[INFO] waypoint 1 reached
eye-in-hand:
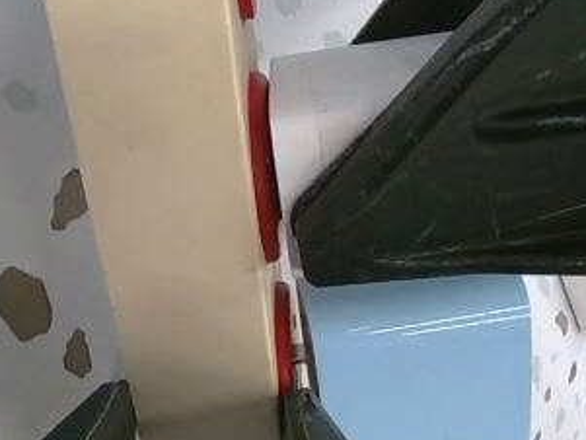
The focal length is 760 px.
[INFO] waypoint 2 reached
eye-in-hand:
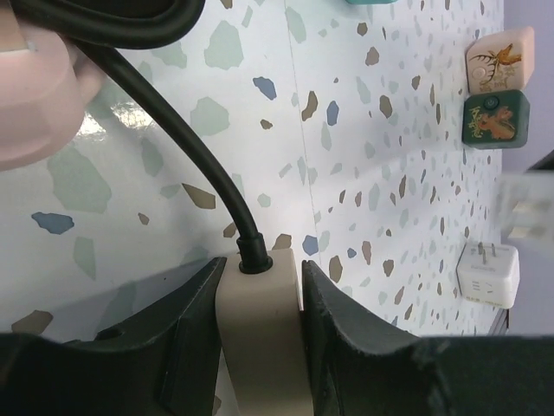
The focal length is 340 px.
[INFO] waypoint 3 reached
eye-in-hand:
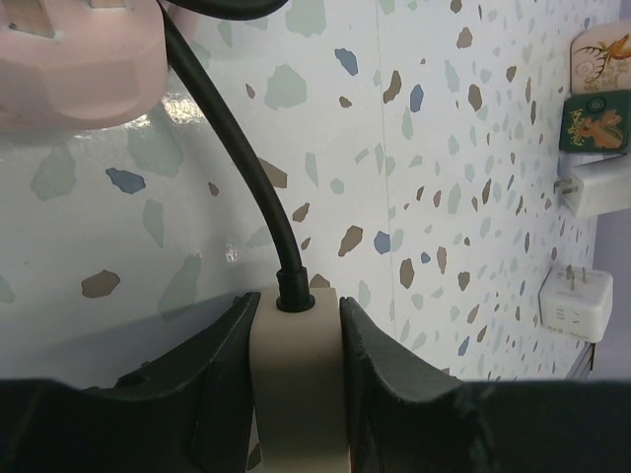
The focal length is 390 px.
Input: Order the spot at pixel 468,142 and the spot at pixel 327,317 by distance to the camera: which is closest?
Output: I'd say the spot at pixel 327,317.
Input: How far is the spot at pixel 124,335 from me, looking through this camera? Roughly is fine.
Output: The camera is 12 centimeters from the spot at pixel 124,335.
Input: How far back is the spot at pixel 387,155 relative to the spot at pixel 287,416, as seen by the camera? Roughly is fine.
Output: The gap is 8 centimeters.
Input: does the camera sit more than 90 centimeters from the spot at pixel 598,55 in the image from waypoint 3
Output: No.
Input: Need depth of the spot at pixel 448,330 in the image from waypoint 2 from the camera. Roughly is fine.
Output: Close to 41 centimeters.
